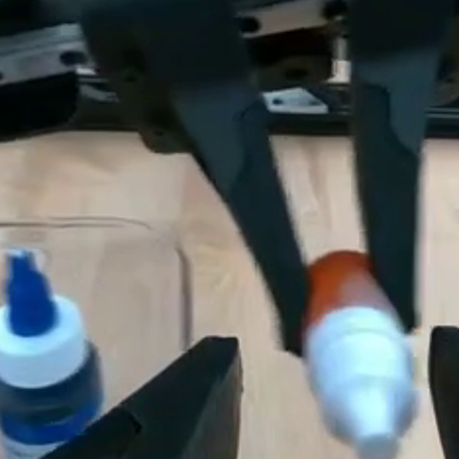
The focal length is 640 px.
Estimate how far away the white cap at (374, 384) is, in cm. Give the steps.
Real span: about 1.4 cm
Endpoints: (314, 392), (412, 379)
Span in the image = sqrt((412 - 314)^2 + (392 - 379)^2) = 99 px
Depth = focal length * real span / span in the image = 640 * 1.4 / 99 = 9.1 cm
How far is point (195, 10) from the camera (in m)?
0.12
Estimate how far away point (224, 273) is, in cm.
37.0
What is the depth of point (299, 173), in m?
0.48
